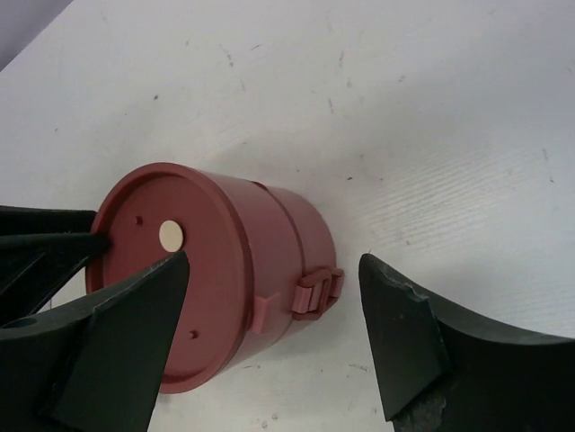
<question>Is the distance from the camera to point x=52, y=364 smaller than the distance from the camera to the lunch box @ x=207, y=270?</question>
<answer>Yes.</answer>
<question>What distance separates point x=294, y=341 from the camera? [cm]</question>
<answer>Seen from the camera, point x=294, y=341 lies at a depth of 32.8 cm.</answer>
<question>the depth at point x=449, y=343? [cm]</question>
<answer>Point x=449, y=343 lies at roughly 6.6 cm from the camera.</answer>
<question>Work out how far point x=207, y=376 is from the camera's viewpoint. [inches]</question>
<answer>The distance from the camera to point x=207, y=376 is 8.2 in.</answer>
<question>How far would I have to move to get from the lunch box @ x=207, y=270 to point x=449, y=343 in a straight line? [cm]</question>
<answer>The 3D distance between the lunch box @ x=207, y=270 and point x=449, y=343 comes to 16.8 cm.</answer>
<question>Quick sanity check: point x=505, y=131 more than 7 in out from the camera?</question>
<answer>Yes.</answer>
